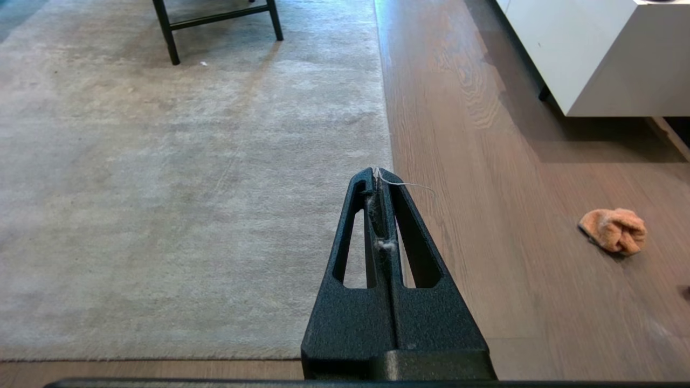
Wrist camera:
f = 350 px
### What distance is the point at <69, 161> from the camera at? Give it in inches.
Around 38.2in.

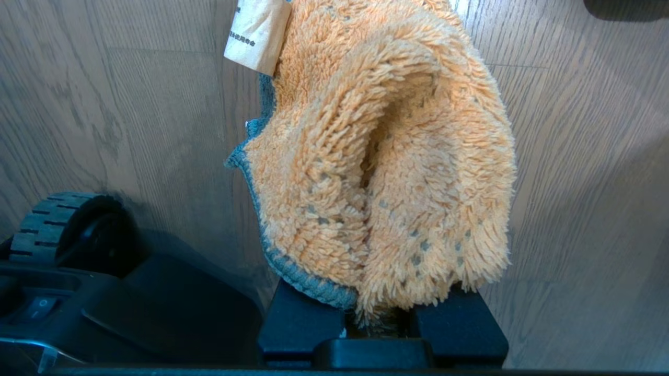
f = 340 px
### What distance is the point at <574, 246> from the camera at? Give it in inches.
Around 19.0in.

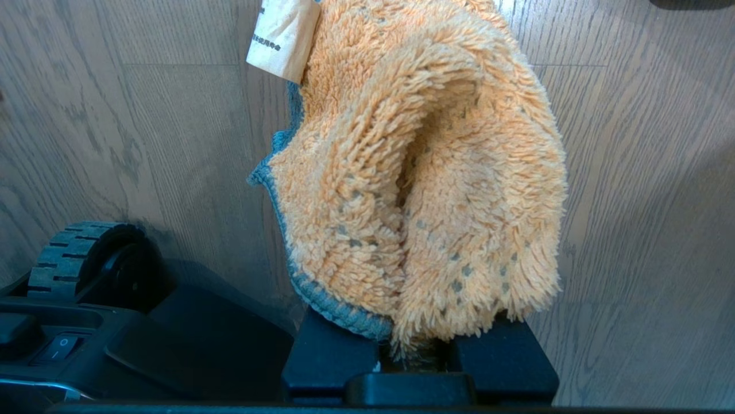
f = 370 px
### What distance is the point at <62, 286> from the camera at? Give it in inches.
Around 14.1in.

